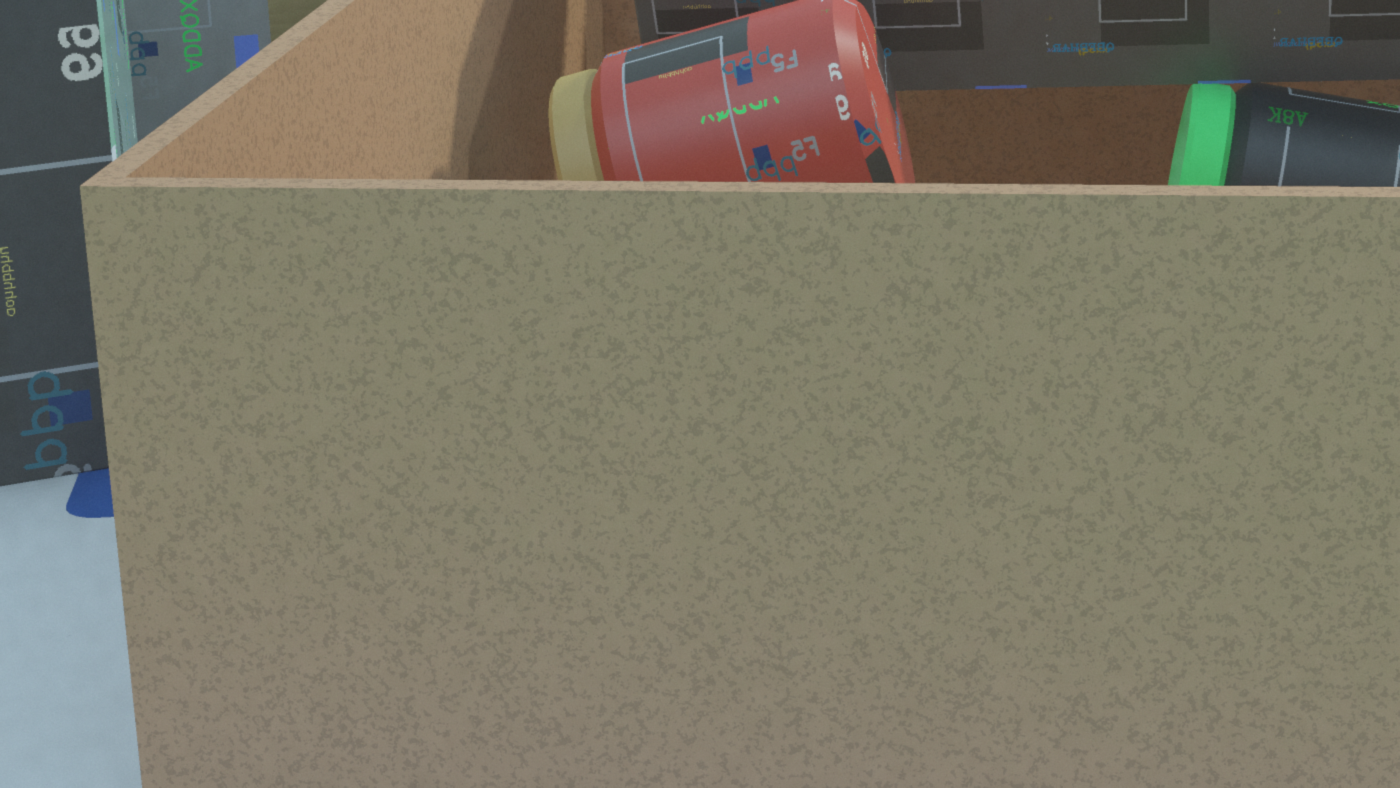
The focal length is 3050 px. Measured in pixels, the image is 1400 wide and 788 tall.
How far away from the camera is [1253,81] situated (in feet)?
3.467

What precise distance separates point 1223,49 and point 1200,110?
23 millimetres

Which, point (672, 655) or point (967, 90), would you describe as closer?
point (672, 655)

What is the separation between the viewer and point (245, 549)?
740mm

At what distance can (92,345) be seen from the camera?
3.334ft

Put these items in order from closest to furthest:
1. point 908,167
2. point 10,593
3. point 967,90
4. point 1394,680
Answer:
1. point 1394,680
2. point 10,593
3. point 908,167
4. point 967,90

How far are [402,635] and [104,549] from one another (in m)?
0.250

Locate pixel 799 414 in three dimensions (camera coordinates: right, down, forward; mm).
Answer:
(23, 5, 706)

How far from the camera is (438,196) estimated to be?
2.305ft

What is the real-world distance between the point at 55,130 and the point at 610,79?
18.1cm

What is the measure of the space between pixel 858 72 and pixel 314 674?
318mm

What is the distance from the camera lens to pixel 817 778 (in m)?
0.735

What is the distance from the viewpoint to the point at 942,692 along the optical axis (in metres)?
0.723

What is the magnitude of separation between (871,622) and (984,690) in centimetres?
3.1

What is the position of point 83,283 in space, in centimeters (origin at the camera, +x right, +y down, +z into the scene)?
(-20.4, -3.7, 100.9)

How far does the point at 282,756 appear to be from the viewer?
0.757 meters

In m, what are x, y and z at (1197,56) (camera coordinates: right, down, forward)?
(0.172, -0.116, 1.052)

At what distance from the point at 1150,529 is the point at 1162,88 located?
0.593 metres

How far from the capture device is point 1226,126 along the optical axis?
1.042m

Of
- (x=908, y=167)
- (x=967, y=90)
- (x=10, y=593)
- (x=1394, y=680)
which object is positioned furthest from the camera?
(x=967, y=90)

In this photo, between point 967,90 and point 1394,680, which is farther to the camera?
point 967,90

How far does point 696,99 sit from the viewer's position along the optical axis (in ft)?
3.219

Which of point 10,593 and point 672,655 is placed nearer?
point 672,655
